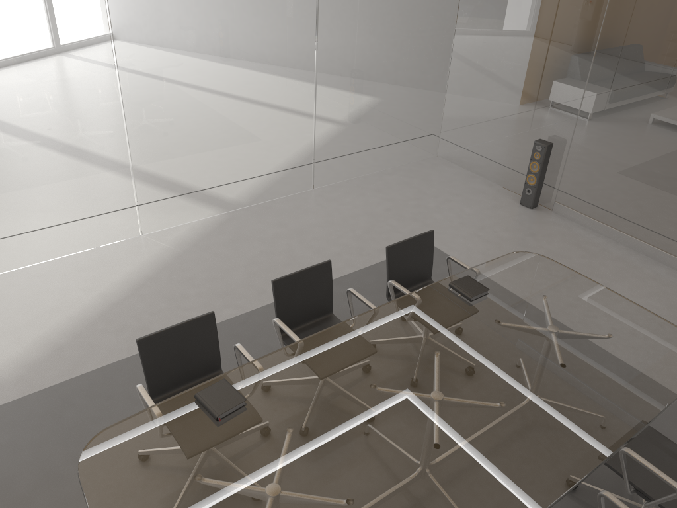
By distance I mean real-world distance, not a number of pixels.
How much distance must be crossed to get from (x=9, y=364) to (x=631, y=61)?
17.6ft

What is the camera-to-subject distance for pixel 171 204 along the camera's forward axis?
5.34m

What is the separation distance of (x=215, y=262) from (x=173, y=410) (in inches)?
96.8

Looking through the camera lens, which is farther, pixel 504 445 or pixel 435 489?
pixel 504 445

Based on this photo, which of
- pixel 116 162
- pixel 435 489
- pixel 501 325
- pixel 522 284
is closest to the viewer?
pixel 435 489

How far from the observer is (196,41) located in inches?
189

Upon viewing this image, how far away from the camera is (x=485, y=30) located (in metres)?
6.15

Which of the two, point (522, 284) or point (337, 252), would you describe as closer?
point (522, 284)

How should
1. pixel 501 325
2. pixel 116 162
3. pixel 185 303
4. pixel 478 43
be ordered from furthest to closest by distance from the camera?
pixel 478 43 > pixel 116 162 > pixel 185 303 > pixel 501 325

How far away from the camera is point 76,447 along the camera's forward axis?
10.8ft

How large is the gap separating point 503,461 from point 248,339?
7.08ft

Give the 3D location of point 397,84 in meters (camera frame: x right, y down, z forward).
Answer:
(0.63, -1.83, 6.34)

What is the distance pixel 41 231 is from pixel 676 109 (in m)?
5.29

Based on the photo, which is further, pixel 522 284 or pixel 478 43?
pixel 478 43

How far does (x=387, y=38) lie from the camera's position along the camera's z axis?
19.6 feet

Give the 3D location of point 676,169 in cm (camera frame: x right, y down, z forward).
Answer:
(287, -72, 498)

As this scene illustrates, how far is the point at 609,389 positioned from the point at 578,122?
11.4ft

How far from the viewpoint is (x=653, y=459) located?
2.88 m

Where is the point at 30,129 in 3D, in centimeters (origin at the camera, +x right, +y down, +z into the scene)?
(-229, -92, 435)

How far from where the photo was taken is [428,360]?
2.97 metres

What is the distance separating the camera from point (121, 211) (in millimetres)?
5079

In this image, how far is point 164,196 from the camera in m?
5.26

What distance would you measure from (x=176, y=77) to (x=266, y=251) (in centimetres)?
163
